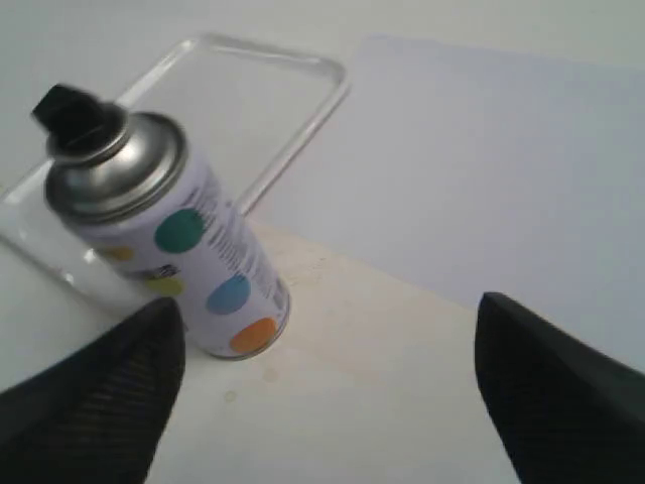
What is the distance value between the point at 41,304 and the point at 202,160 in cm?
19.4

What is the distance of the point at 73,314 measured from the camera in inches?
12.11

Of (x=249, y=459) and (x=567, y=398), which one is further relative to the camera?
(x=249, y=459)

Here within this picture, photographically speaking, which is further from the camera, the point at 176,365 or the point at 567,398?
the point at 176,365

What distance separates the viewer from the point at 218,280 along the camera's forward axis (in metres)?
0.216

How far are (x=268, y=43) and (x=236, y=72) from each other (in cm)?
3.9

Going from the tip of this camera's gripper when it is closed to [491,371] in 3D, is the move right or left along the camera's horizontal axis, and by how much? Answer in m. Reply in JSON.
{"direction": "right", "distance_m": 0.033}

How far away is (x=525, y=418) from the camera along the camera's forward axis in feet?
0.282

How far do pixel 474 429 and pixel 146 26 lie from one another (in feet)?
1.531

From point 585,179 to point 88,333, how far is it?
30.9 cm

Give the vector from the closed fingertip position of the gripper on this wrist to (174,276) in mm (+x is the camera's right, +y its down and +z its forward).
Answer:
(-61, -11, 81)

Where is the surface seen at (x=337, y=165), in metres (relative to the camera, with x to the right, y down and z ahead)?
(0.011, -0.038, 0.341)

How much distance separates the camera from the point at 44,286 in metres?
0.325

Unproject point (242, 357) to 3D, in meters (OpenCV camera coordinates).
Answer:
(-0.042, 0.073, 0.268)

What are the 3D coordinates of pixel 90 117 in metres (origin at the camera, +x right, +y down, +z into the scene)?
(-0.077, -0.035, 0.166)

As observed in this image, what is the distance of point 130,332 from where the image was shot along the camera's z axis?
9.7 centimetres

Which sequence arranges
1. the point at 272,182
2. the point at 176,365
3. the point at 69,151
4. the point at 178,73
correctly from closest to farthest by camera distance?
the point at 176,365 < the point at 69,151 < the point at 272,182 < the point at 178,73

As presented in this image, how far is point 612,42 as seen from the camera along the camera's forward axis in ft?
1.192

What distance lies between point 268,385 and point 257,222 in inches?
4.27

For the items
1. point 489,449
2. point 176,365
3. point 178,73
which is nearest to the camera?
point 176,365

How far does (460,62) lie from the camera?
1.252 ft

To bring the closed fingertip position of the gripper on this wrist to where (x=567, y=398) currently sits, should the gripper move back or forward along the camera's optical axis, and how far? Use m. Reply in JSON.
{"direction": "back", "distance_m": 0.047}

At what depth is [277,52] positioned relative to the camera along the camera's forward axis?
43.0 centimetres

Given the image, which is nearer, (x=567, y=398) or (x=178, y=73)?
(x=567, y=398)

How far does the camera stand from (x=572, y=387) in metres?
0.075

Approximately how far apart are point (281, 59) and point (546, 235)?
260 mm

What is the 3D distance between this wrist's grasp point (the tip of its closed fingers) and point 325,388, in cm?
14.0
